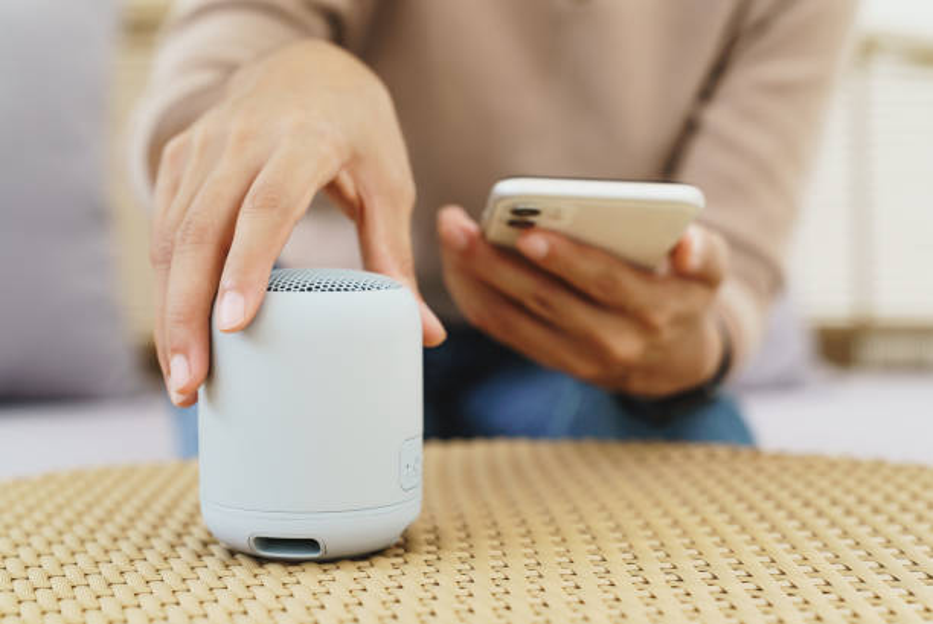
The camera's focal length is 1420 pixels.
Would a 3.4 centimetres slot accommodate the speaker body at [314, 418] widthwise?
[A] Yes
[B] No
B
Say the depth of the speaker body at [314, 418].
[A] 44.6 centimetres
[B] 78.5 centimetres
A
